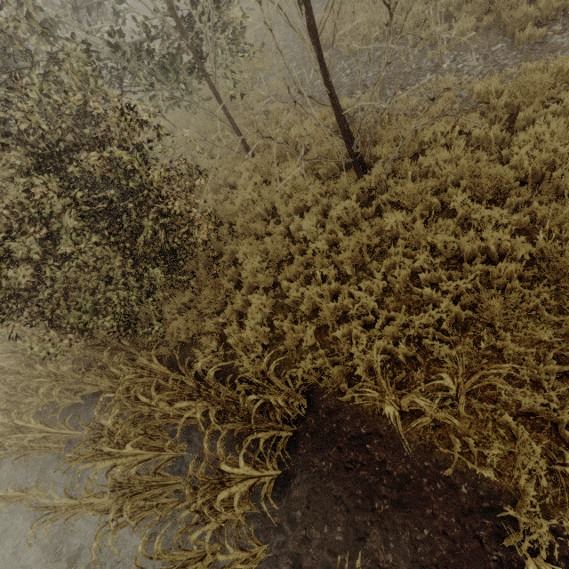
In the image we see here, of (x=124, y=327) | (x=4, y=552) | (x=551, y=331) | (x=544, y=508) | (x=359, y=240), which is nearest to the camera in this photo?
(x=544, y=508)

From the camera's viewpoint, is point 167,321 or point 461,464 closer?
point 461,464

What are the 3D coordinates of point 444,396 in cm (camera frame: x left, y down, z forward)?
(-213, 149, 378)

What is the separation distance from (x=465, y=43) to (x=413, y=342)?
8.07 metres

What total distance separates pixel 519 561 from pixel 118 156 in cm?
682

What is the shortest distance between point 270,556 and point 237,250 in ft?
18.1

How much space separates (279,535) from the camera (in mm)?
3852

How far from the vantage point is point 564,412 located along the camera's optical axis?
2.99 metres

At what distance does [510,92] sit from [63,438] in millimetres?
11319

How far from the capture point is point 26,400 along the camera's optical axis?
19.5 feet

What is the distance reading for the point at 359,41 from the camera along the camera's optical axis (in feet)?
30.5

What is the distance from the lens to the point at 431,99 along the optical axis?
4027 mm

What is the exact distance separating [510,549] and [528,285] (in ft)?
10.2

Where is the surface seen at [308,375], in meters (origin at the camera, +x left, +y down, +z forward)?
(-0.37, 1.43, 4.45)

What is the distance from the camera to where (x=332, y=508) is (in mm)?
3738

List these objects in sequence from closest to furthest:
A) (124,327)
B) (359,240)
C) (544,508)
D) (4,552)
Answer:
(544,508) → (359,240) → (124,327) → (4,552)

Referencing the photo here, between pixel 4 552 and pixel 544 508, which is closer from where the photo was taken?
pixel 544 508

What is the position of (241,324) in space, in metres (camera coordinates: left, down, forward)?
(0.89, 0.82, 5.86)

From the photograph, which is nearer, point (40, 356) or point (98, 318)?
point (98, 318)

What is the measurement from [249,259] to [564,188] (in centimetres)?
538

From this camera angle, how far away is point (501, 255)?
4348 millimetres

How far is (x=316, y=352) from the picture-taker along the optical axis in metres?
4.86

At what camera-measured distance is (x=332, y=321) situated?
492cm
